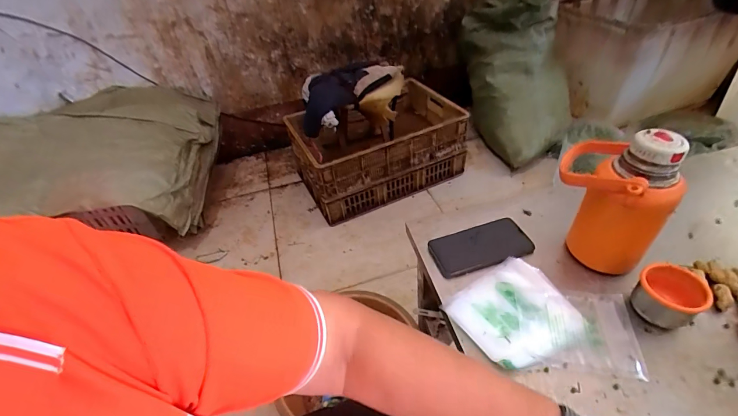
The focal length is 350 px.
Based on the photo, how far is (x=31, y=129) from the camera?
1320 millimetres

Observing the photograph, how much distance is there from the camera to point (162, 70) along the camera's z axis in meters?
1.56

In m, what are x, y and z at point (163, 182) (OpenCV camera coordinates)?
(-0.726, -0.092, 1.249)

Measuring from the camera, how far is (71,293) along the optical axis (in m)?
0.16

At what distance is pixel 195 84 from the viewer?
1.62 meters

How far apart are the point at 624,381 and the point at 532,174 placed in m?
1.15

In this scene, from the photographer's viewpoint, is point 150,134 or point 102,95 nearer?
point 150,134

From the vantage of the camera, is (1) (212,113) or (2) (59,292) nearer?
(2) (59,292)

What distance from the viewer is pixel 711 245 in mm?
540

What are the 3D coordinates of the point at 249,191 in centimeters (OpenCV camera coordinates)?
(-54.0, -7.3, 160.3)

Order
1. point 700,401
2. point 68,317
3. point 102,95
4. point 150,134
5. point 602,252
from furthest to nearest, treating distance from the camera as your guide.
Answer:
point 102,95 → point 150,134 → point 602,252 → point 700,401 → point 68,317

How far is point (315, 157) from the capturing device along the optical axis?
1254mm

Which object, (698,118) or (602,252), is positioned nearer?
(602,252)

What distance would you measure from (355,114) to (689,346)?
1141 millimetres

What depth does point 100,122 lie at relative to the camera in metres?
1.33

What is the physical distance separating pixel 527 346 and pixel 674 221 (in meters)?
0.36

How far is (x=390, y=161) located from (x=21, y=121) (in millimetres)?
1393

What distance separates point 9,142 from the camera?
128.8 centimetres

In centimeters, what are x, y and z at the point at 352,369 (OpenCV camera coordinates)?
(-1.4, 13.5, 29.5)

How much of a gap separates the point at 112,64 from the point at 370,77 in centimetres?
113.6

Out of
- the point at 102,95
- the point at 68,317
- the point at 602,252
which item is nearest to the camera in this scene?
the point at 68,317

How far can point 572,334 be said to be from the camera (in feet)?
1.47

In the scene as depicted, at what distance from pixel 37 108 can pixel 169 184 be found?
77.5 cm
